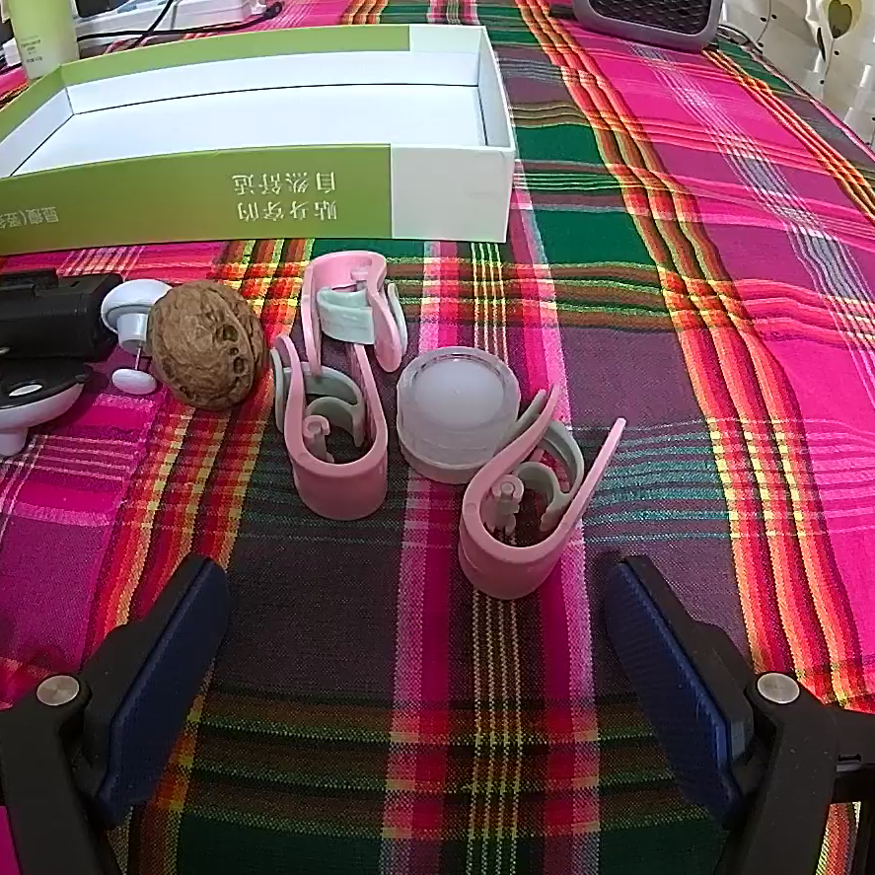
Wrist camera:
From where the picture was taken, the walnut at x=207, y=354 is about 13.2 cm away.
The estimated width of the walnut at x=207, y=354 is 2.8 cm.
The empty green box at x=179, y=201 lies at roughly 18.4 cm from the camera.
